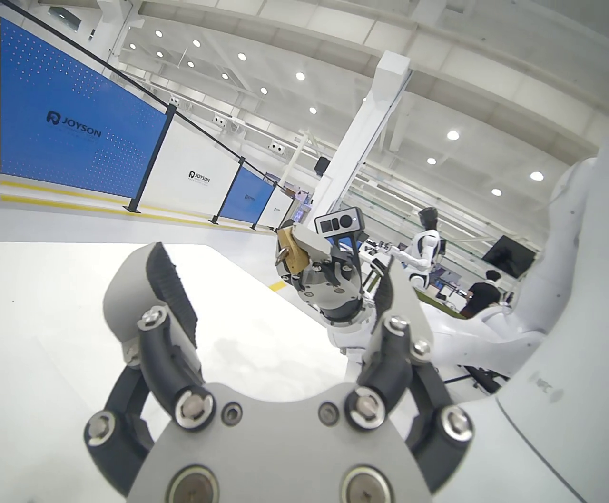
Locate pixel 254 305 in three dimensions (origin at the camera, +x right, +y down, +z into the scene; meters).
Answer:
(-0.090, 0.138, 0.610)

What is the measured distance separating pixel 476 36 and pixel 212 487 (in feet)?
22.099

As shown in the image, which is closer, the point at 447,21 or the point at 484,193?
the point at 447,21

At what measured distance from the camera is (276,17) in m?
4.777

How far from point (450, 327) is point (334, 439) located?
470 millimetres

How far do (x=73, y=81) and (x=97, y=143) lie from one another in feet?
1.600

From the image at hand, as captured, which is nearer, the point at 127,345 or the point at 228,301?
the point at 127,345

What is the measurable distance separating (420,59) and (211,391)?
20.377 ft

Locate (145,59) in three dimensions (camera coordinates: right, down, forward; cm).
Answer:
(-465.9, -636.8, 693.9)

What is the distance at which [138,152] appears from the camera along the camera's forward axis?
221.0cm

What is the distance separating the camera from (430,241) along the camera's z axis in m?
2.357

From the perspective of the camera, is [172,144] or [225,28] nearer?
[172,144]

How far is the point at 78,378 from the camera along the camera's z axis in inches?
9.50

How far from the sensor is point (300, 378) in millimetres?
438

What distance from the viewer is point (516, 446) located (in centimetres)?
21.8

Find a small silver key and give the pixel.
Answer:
[282, 256]

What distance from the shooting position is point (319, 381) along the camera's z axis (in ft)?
1.505

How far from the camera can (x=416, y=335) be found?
91 mm
